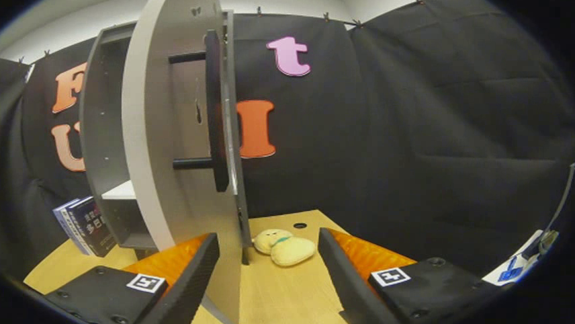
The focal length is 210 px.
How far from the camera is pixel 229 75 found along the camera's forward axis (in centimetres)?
42.1

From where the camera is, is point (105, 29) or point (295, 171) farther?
point (295, 171)

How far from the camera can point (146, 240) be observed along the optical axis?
1.698ft

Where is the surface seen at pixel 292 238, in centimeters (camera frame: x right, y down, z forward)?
(2.6, 24.4, 61.0)

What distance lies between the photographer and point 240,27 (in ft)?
2.824

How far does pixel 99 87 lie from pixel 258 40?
783 millimetres

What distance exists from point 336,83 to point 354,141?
12.56 inches

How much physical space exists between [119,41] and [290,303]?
37.08 inches

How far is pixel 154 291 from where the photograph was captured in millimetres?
59

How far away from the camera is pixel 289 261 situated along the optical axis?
542mm

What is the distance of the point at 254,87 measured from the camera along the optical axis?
35.54 inches

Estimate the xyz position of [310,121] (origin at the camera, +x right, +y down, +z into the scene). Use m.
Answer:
(0.115, -0.194, 0.981)

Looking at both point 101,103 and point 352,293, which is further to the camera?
point 101,103

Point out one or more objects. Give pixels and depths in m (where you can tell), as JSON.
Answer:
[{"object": "yellow plush toy", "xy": [284, 247], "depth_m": 0.572}, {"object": "grey cabinet", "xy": [109, 131], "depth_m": 0.448}, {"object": "wooden table", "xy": [273, 306], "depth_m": 0.392}, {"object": "cabinet door", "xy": [166, 138]}]

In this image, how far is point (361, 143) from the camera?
1.061 m

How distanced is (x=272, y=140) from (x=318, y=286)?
681mm

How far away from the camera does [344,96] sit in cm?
101.4

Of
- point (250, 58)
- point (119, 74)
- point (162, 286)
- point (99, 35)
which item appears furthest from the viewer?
point (250, 58)
